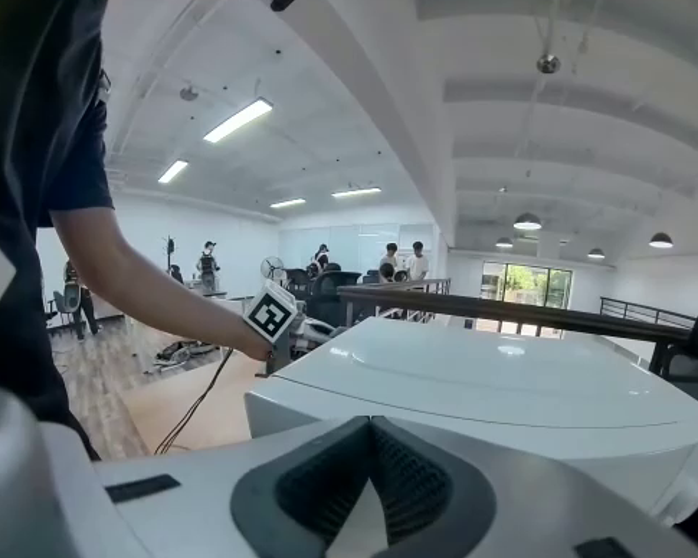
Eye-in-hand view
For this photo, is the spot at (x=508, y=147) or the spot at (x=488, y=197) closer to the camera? the spot at (x=508, y=147)
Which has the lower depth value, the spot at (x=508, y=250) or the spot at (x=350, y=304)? the spot at (x=350, y=304)
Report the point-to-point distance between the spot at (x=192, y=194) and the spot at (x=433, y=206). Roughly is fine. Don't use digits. five hundred eighty-eight centimetres
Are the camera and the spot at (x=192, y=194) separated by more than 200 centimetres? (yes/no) yes
